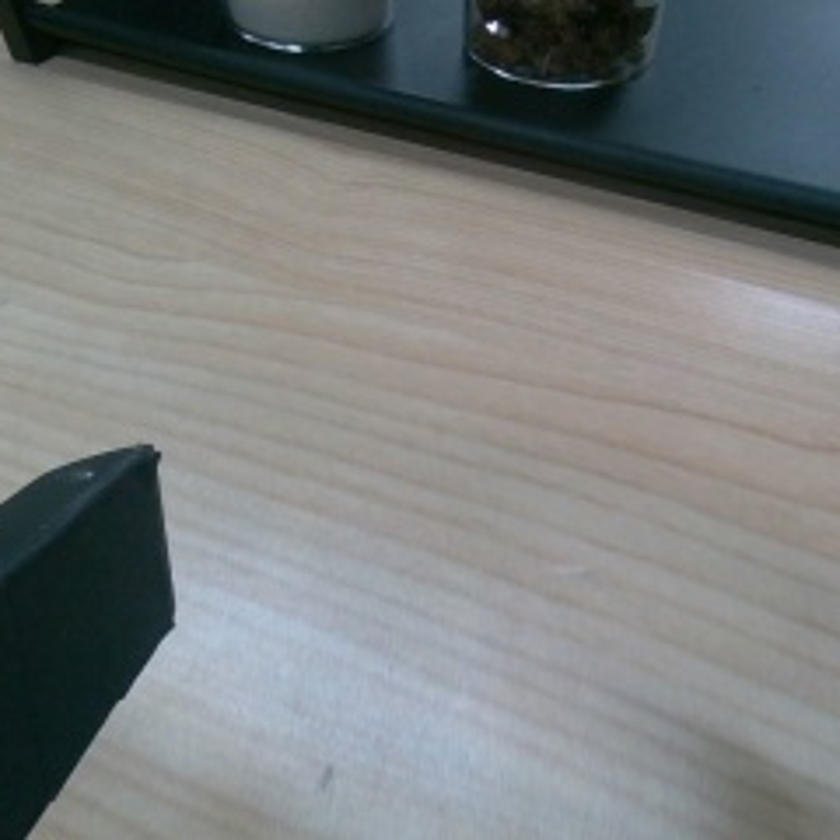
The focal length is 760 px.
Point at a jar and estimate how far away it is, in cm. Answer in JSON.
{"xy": [572, 43], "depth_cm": 23.0}
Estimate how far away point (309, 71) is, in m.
0.224
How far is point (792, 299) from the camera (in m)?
0.187
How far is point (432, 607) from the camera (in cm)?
12.9
